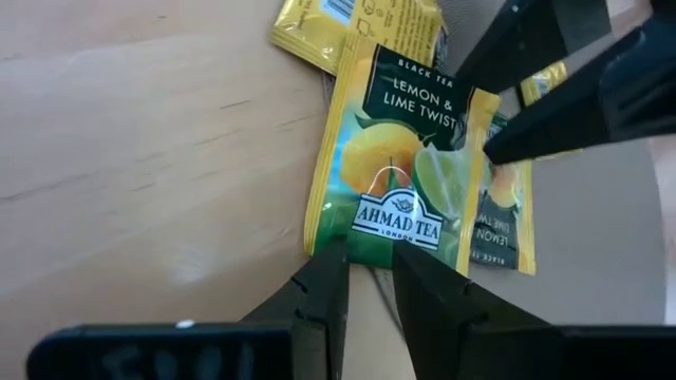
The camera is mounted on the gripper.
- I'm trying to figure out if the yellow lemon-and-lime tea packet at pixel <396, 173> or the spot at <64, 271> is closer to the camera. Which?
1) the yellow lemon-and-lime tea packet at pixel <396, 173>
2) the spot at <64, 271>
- 2) the spot at <64, 271>
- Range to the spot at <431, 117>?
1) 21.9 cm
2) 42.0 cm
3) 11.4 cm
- 3) 11.4 cm
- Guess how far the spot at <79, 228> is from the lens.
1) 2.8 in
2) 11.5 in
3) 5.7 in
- 1) 2.8 in
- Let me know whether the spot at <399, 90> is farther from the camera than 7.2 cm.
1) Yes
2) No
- 1) Yes
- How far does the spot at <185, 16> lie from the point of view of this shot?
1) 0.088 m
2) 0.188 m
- 1) 0.088 m
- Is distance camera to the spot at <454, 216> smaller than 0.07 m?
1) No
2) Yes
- 1) No
